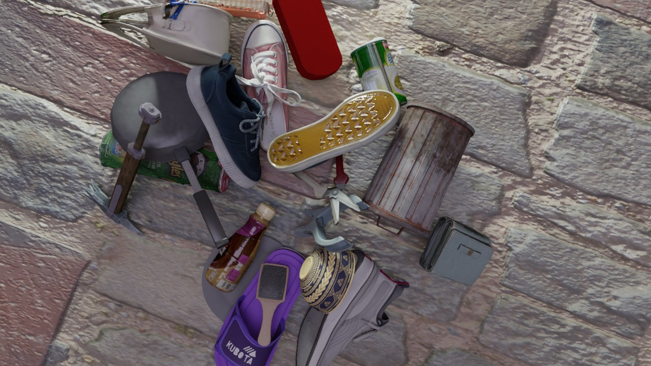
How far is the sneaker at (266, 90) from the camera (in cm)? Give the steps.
Opposite edges: (252, 23), (282, 134)
Physical span parallel to the image plane ≈ 20.1 cm
Apparent span = √((282 − 252)² + (134 − 23)²) = 115 px
Focal length ≈ 470 px
Distance from the camera = focal length × physical span / apparent span = 470 × 20.1 / 115 = 82.1 cm
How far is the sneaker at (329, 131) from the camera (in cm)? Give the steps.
Opposite edges: (273, 167), (397, 99)
Physical span parallel to the image plane ≈ 23.8 cm
Apparent span = √((397 − 273)² + (167 − 99)²) = 141 px
Distance from the camera = focal length × physical span / apparent span = 470 × 23.8 / 141 = 79.3 cm
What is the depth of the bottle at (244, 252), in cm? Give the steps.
Opposite edges: (269, 205), (215, 287)
Physical span parallel to the image plane ≈ 17.4 cm
Apparent span = √((269 − 215)² + (287 − 205)²) = 98 px
Distance from the camera = focal length × physical span / apparent span = 470 × 17.4 / 98 = 83.4 cm
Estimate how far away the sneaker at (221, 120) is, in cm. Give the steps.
Opposite edges: (196, 66), (253, 187)
Physical span parallel to the image plane ≈ 21.8 cm
Apparent span = √((253 − 196)² + (187 − 66)²) = 134 px
Distance from the camera = focal length × physical span / apparent span = 470 × 21.8 / 134 = 76.5 cm
